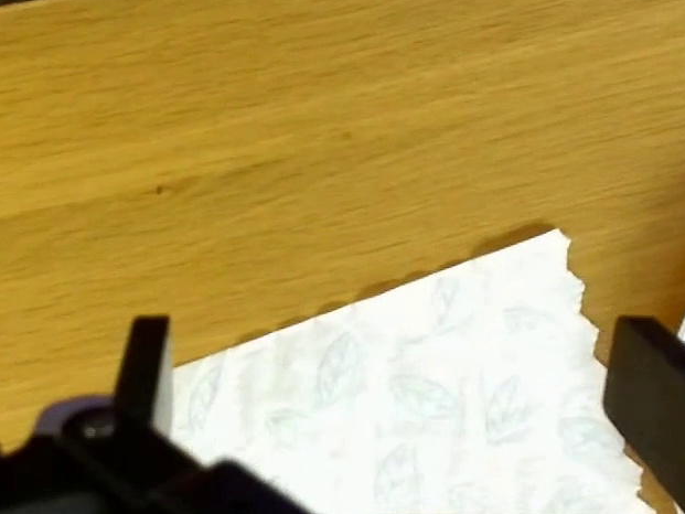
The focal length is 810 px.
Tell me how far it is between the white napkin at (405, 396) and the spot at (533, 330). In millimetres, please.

77

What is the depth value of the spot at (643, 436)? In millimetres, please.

155

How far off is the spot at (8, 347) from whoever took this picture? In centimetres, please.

40.0

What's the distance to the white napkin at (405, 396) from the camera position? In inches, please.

17.4

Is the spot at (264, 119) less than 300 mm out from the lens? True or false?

False.

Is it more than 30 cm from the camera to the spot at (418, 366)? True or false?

True.

